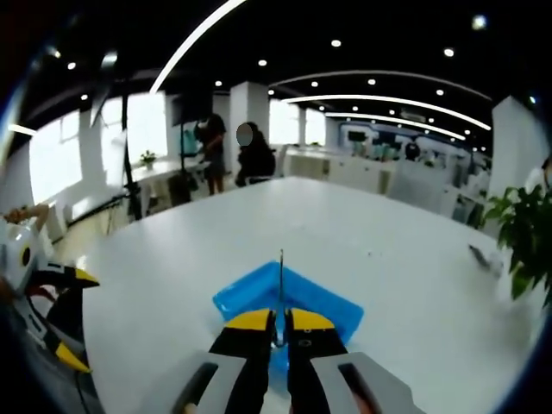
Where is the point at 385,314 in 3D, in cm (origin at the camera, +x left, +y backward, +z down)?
(-18.1, -24.0, 15.9)

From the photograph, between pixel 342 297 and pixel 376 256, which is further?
pixel 376 256

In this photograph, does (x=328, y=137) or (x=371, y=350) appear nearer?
(x=371, y=350)

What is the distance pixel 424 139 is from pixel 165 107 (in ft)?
20.36

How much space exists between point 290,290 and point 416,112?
5332mm

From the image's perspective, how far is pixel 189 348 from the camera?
0.613 feet

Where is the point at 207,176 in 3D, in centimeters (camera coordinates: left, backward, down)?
(100.4, -239.2, -61.5)

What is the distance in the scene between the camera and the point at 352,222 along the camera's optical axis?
0.56 meters

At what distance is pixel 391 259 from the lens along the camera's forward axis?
1.235 ft

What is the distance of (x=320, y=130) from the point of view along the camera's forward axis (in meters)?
5.28

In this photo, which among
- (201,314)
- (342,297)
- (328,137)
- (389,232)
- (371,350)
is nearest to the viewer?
(371,350)

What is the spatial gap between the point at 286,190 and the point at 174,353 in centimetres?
78.8

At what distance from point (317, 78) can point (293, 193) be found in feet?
12.60

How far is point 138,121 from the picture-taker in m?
2.47

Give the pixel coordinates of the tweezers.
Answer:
[280, 276]

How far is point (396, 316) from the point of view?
0.23 m

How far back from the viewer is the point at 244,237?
1.539 feet

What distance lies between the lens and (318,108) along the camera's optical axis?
4.93 metres
